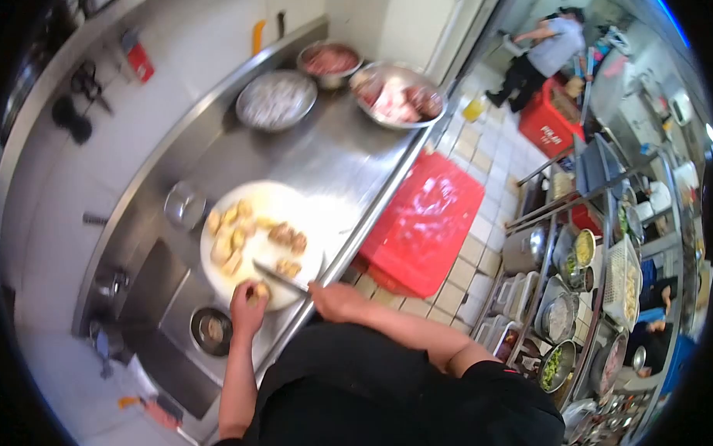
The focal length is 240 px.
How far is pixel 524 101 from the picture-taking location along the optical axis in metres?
1.863

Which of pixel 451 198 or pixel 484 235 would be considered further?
pixel 484 235

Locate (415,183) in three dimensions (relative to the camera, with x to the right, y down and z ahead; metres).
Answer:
(0.279, -0.185, 1.103)

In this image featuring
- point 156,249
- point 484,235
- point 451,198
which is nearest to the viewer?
point 156,249

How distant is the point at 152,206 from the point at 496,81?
313.1cm

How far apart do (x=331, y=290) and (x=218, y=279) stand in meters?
0.352

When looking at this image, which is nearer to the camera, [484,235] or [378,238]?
[378,238]

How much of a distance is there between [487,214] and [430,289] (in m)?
1.089

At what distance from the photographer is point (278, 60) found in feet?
2.533

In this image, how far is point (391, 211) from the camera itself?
106.7 cm

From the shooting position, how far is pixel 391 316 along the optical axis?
1.420 ft

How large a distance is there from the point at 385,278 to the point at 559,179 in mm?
1574

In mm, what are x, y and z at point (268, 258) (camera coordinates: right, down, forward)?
(-237, 98, 609)

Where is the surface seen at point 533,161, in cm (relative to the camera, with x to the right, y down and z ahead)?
(184.1, -60.2, 192.1)

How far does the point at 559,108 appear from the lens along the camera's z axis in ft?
5.008

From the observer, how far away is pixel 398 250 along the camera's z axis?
3.287ft

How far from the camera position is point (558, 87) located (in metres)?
1.393

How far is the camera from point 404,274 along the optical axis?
3.131 ft

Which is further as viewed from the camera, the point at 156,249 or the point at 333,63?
the point at 333,63

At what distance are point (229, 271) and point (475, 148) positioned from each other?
6.995 ft

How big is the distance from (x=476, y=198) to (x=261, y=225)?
40.38 inches

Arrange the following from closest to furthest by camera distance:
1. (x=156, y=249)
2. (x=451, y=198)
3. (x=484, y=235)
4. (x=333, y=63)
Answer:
(x=156, y=249)
(x=333, y=63)
(x=451, y=198)
(x=484, y=235)

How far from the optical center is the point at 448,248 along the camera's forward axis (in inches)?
40.11
